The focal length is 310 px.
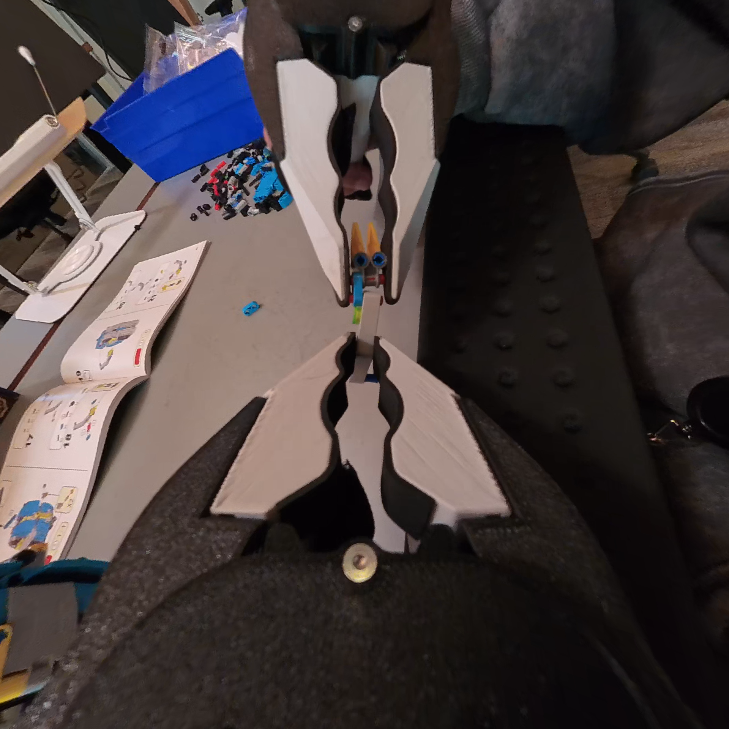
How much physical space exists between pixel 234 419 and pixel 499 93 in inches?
10.48

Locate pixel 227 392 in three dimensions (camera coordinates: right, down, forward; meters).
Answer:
(-0.110, 0.022, 0.246)

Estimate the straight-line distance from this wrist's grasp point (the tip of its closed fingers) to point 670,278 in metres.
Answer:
0.20

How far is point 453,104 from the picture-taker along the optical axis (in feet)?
0.45

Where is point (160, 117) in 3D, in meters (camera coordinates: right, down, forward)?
(-0.301, -0.365, 0.451)

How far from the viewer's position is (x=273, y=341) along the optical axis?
25.5 centimetres

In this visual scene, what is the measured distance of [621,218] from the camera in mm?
261

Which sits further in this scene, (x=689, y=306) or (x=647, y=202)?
(x=647, y=202)

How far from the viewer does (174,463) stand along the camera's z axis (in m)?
0.23

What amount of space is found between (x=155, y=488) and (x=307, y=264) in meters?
0.22

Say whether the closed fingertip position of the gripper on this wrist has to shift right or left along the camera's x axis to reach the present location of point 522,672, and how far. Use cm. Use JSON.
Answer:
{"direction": "right", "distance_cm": 2.1}

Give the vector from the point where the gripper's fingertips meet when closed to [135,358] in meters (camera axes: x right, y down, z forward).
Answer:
(-0.220, 0.009, 0.142)

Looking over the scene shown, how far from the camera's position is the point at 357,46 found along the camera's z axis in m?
0.13

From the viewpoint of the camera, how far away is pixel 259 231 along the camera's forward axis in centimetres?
34.7

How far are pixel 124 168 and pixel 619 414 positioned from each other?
2810 mm

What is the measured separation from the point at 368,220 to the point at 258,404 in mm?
247

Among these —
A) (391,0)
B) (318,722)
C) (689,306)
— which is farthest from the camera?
(689,306)

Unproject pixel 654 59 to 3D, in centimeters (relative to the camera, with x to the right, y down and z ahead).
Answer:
(18.5, -19.5, 19.5)

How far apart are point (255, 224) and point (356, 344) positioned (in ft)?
0.98

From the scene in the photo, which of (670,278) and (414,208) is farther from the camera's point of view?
(670,278)

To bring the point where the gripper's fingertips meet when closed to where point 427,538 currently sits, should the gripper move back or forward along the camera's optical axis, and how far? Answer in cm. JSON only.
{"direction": "back", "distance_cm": 9.4}

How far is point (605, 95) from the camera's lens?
21.0cm

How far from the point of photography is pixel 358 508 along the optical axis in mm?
168

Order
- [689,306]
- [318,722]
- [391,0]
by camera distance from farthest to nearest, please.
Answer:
[689,306] → [391,0] → [318,722]

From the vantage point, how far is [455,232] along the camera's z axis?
21.2 centimetres

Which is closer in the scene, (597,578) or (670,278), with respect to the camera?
(597,578)

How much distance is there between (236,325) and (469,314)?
208 millimetres
